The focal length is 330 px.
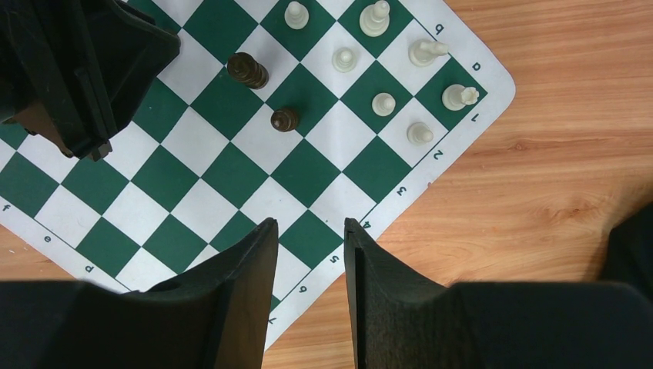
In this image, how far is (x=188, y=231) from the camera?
0.25m

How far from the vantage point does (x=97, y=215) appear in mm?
251

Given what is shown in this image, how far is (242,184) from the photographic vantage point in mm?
247

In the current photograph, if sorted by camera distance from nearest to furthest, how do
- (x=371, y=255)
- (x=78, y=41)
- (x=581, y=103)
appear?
1. (x=371, y=255)
2. (x=78, y=41)
3. (x=581, y=103)

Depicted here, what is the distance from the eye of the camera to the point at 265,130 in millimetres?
239

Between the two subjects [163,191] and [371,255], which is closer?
[371,255]

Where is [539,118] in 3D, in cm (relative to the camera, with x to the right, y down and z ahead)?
(15.8, -4.7, 24.0)

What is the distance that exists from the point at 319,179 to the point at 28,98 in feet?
0.55

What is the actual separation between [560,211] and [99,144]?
0.31 metres

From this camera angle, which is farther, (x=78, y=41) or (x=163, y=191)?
(x=163, y=191)

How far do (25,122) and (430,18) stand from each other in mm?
236

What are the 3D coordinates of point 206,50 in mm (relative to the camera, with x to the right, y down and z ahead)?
(-80, -91, 227)

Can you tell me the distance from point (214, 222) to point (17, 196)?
5.85 inches

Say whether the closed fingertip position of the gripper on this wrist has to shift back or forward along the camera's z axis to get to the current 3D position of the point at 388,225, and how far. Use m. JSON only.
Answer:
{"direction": "forward", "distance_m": 0.105}

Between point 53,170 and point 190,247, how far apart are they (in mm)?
115

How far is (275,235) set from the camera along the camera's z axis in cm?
13.6

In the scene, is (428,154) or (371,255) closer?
(371,255)

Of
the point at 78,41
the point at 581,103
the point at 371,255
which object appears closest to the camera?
the point at 371,255

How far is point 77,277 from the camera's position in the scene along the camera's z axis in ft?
0.86

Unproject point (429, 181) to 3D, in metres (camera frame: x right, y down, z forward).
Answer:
(0.079, -0.001, 0.248)

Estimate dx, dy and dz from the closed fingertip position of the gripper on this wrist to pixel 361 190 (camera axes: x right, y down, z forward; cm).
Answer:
(3.4, -1.4, 10.0)

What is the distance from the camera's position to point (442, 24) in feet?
0.74

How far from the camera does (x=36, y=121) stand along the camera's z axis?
0.14 meters

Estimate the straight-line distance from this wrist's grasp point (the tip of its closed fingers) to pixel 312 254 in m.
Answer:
0.12

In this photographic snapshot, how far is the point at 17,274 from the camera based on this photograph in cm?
26.1

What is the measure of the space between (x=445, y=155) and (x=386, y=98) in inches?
2.44

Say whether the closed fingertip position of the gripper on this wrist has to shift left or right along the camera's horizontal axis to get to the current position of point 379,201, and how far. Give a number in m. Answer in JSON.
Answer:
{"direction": "right", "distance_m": 0.048}
